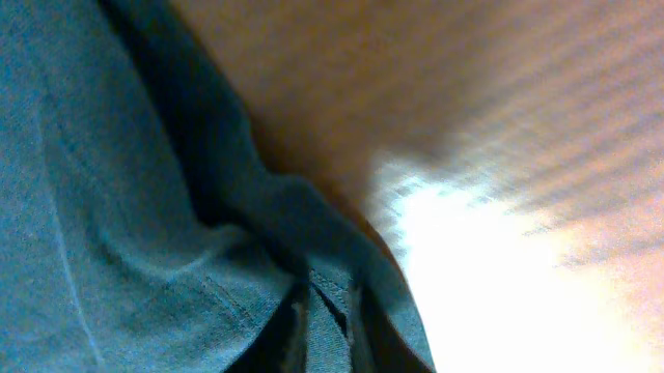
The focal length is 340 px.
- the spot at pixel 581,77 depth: 6.4 centimeters
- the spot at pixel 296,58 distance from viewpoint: 6.6 centimeters
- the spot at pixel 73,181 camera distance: 8.1 centimeters
